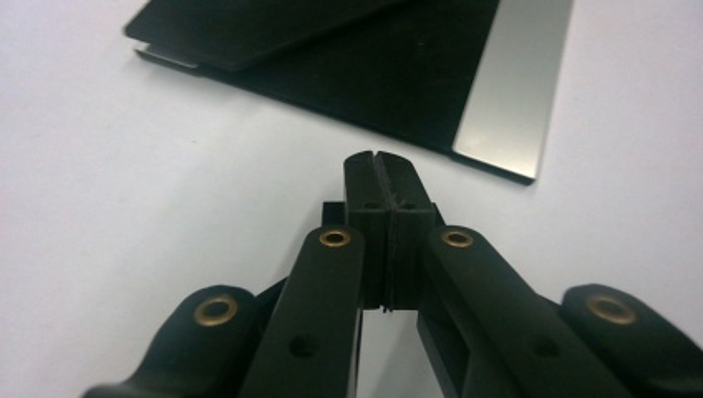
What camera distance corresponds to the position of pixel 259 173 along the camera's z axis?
0.126 meters

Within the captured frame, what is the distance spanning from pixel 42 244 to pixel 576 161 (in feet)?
0.602

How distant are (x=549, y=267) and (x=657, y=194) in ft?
0.167

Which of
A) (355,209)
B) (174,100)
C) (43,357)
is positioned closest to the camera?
(355,209)

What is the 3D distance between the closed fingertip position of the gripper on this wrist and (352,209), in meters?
0.028

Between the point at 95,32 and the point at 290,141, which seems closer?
the point at 290,141

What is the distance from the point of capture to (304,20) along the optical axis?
15.1 centimetres

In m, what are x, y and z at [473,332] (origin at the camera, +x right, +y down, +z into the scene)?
(0.019, 0.021, 0.056)

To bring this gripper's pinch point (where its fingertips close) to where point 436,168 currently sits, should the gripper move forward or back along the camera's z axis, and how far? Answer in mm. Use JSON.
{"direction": "forward", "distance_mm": 20}

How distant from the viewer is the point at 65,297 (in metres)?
0.108

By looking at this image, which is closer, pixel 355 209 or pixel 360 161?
pixel 355 209

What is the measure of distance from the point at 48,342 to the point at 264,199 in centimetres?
7.3

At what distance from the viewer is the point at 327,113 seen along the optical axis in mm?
136

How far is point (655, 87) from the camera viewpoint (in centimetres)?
14.4

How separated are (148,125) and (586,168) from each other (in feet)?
0.529

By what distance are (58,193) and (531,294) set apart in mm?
145

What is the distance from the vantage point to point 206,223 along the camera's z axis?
0.118 metres

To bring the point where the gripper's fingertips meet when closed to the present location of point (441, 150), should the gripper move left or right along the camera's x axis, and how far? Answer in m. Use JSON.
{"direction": "right", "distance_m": 0.028}

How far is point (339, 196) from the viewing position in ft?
0.402

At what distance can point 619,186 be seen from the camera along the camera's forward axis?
125 millimetres

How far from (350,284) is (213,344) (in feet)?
0.078

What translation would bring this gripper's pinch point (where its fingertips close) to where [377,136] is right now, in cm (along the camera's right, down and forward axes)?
(0.5, -1.8, 2.5)

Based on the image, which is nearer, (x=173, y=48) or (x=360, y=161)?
(x=360, y=161)

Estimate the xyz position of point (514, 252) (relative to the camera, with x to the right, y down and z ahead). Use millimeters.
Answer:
(52, 17, 115)

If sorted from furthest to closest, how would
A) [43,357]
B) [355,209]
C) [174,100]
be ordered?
[174,100], [43,357], [355,209]

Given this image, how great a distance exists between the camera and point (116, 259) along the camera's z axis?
0.370 ft

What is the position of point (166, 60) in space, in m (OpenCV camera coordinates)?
(-0.076, -0.057, 0.146)
